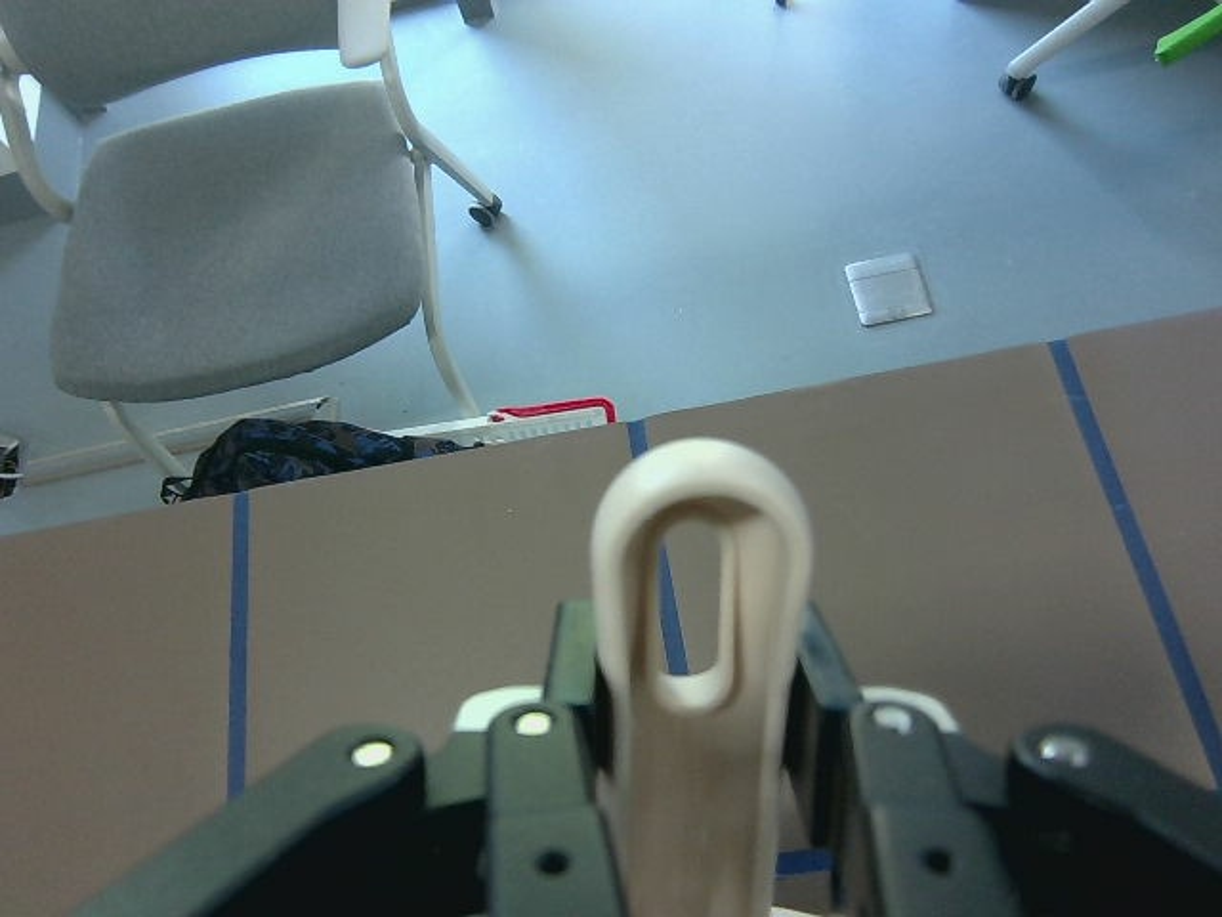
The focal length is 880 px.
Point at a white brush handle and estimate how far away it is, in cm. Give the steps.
Pixel: (697, 736)
Opposite edges: (606, 678), (791, 678)
Size in pixels = 791 − 606 = 185 px
Real size ≈ 2.8 cm
Distance = focal length × real size / size in pixels = 880 × 2.8 / 185 = 13.3 cm
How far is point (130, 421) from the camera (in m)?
1.235
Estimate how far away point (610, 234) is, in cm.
153.5
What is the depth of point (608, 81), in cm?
170.1
